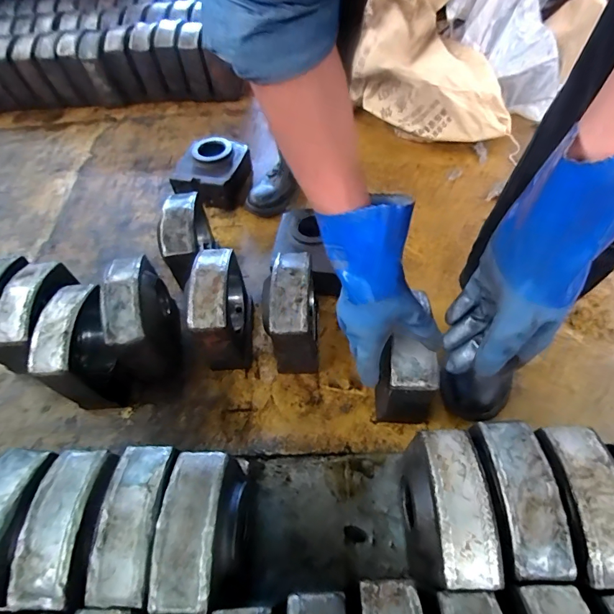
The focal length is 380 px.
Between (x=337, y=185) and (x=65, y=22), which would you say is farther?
(x=65, y=22)

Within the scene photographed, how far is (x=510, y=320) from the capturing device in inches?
11.86

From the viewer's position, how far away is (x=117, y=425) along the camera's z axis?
2.187 ft

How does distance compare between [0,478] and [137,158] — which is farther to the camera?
[137,158]

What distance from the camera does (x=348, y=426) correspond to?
2.099 ft

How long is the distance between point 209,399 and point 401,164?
2.576 ft

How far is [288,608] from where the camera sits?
0.380 metres

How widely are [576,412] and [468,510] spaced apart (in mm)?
370

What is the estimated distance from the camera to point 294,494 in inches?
23.30

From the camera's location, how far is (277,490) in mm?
597

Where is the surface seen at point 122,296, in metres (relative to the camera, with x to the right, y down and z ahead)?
(-0.289, -0.016, 0.592)

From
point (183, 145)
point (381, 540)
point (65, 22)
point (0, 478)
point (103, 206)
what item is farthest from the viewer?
point (65, 22)

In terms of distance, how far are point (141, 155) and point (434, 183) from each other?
34.51 inches

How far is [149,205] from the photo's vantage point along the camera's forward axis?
100.8cm

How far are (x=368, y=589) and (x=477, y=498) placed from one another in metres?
0.148

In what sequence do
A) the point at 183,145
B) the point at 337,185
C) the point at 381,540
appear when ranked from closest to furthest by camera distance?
the point at 337,185, the point at 381,540, the point at 183,145

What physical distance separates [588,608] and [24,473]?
628mm

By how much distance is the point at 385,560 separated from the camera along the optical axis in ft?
1.757

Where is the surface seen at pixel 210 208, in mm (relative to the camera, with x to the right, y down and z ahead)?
(-245, -251, 962)

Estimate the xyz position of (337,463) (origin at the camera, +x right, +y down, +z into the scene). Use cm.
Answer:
(5.0, 25.5, 61.3)

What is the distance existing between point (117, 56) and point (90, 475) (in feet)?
4.237

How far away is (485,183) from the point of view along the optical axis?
96.3 centimetres

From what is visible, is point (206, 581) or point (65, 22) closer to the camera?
point (206, 581)
